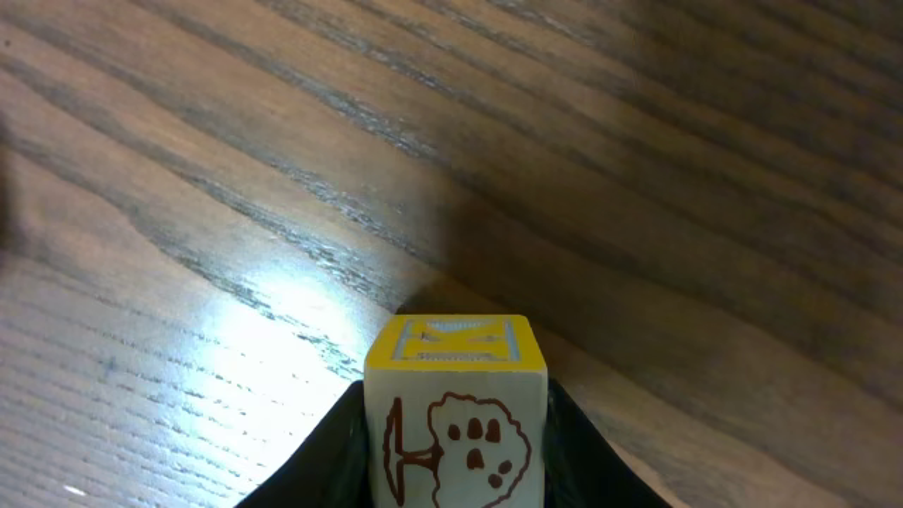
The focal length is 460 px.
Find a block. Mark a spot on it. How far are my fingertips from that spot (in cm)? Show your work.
Where the fingertips would meet: pixel (446, 420), depth ≈ 9.5 cm
Block: pixel (456, 376), depth ≈ 7.5 cm
Forward = object depth - fingertip depth = 7.5 - 9.5 = -2.0 cm
Right of the fingertips ≈ 0.2 cm
Down from the fingertips ≈ -1.4 cm
Distance = sqrt(forward^2 + right^2 + down^2) = sqrt((-2.0)^2 + 0.2^2 + (-1.4)^2) = 2.4 cm
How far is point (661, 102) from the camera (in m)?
0.10
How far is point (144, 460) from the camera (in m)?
0.11
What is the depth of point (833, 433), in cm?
10.8
